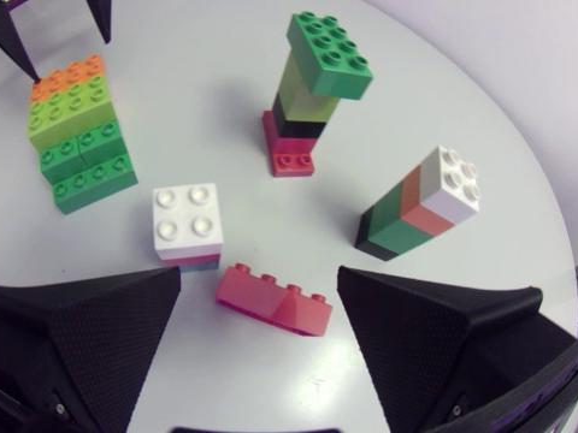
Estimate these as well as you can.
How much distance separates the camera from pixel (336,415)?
about 5.9 inches
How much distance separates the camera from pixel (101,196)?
about 6.3 inches
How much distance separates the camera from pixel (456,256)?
about 9.1 inches
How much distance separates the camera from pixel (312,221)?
about 7.9 inches
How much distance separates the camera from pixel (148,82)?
about 8.4 inches
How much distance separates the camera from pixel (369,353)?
about 3.1 inches
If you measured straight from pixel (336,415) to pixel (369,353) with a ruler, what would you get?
about 4.6 inches
